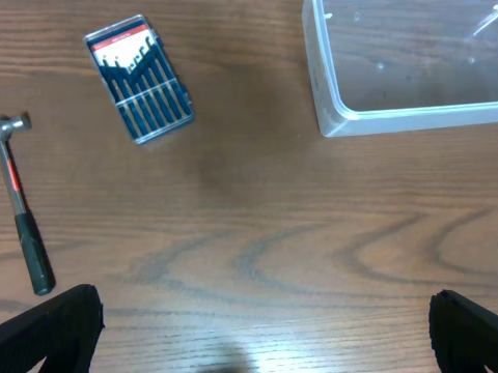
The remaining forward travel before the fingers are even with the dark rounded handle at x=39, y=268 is 0.18 m.
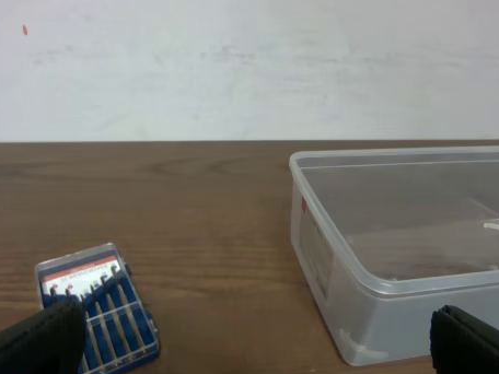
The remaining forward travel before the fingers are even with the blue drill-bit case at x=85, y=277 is 0.18 m.
